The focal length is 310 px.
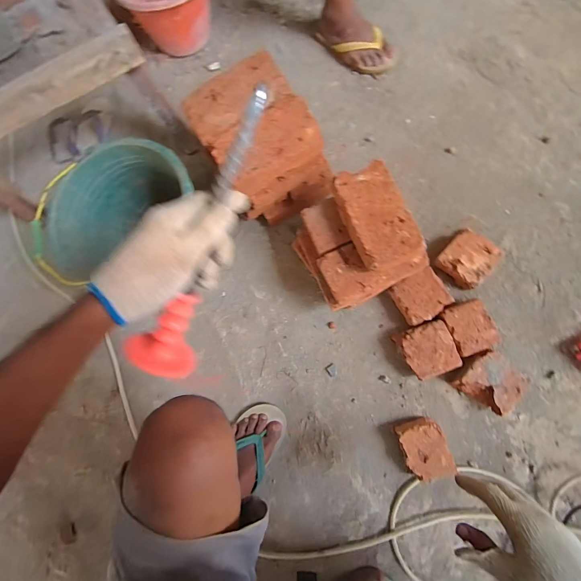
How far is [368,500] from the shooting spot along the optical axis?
0.631m

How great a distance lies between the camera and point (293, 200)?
2.372 ft

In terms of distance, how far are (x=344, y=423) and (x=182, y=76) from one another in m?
1.004

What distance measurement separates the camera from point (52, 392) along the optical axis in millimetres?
274

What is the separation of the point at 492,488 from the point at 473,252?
1.474 ft

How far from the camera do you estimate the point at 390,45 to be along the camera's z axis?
797 mm

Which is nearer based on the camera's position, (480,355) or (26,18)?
(480,355)

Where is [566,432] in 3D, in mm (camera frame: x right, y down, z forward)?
(542, 279, 603)

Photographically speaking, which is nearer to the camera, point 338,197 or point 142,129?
point 338,197

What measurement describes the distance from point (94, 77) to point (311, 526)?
3.243ft

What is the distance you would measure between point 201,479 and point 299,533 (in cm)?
49.5

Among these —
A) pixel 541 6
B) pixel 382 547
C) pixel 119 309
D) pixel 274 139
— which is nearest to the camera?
pixel 119 309

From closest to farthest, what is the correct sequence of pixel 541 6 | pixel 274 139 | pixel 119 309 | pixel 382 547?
pixel 119 309 → pixel 274 139 → pixel 382 547 → pixel 541 6

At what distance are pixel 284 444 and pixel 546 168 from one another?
2.826 feet

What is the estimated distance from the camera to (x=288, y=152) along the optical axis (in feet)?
1.822

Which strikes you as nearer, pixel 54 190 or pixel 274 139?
pixel 274 139

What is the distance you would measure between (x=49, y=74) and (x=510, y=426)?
3.637ft

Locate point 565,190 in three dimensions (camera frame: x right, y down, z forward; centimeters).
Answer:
(61.4, -22.3, 68.6)

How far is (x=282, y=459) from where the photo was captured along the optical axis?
662 mm

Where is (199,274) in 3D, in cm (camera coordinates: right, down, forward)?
(-9.2, -1.7, 31.2)

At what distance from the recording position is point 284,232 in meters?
0.792

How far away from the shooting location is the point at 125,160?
62.7cm

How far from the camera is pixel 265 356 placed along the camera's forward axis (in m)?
0.731
